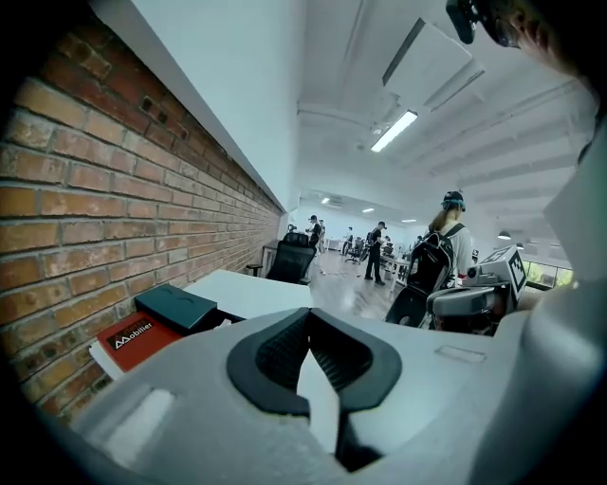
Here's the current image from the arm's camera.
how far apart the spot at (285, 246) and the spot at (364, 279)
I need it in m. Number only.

2.88

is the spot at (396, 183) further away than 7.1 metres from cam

No

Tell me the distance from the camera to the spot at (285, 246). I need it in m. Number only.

1.81

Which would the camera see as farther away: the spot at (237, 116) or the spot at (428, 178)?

spot at (428, 178)

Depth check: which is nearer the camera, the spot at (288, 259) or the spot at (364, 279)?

spot at (288, 259)

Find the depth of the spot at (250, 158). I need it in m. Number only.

0.71

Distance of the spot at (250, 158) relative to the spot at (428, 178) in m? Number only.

4.72

